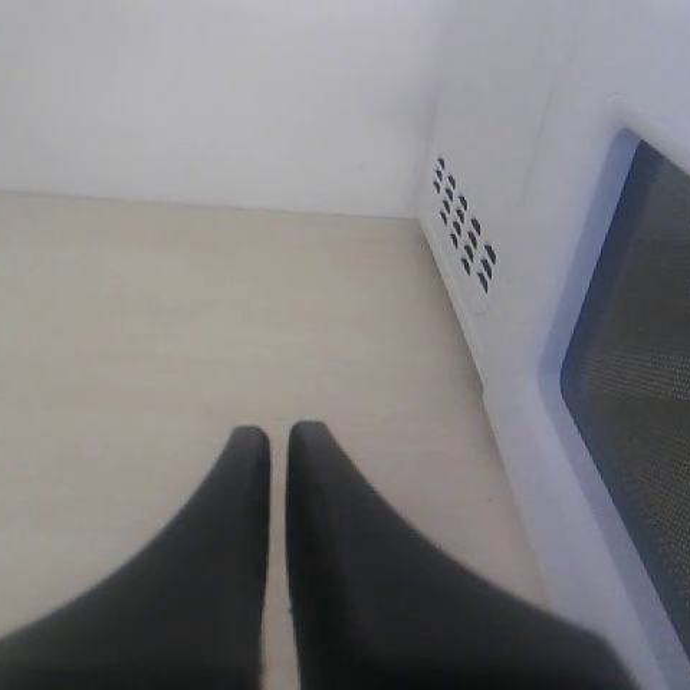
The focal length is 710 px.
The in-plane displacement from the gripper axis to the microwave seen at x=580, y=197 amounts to 10.2 cm right and 2.3 cm up.
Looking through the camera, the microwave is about 24.6 cm away.
